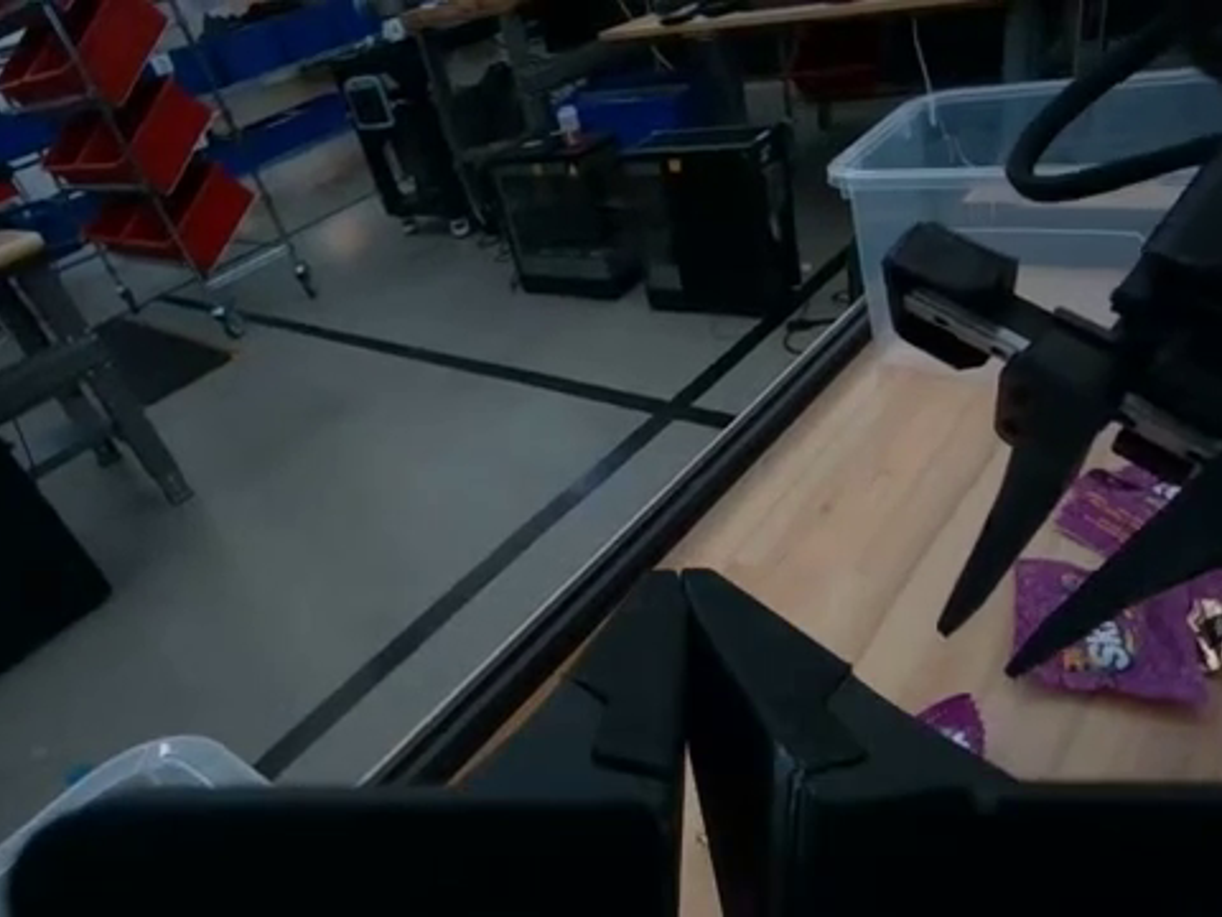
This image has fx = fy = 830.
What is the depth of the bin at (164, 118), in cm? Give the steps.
Actual span ≈ 48.6 cm
Edge pixels: (83, 112), (187, 165)
Apparent span = √((187 - 83)² + (165 - 112)²) = 117 px
Distance from the camera = focal length · actual span / apparent span = 830 · 48.6 / 117 = 344.8 cm
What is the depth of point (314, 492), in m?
2.358
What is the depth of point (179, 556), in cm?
225.4
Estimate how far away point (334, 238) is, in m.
4.517
